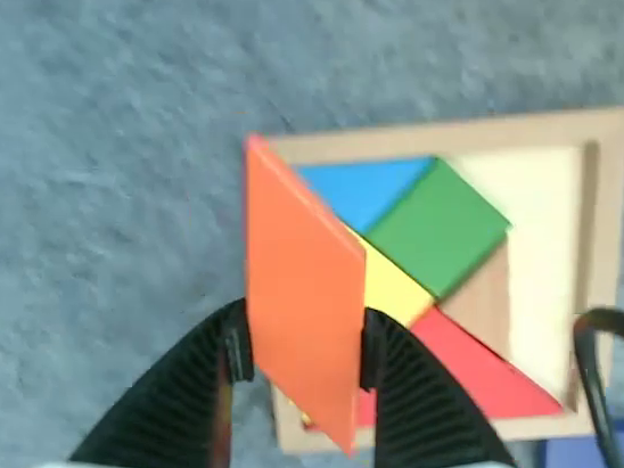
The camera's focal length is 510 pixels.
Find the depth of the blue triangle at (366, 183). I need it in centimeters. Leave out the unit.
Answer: 16.8
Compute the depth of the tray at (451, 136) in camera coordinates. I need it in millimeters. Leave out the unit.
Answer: 164
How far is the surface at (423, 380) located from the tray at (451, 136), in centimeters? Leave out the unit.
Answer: 9.1
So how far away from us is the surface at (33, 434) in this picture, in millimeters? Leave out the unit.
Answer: 208
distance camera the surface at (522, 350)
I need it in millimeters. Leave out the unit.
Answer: 184
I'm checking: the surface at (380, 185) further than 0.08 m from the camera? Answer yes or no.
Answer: Yes.
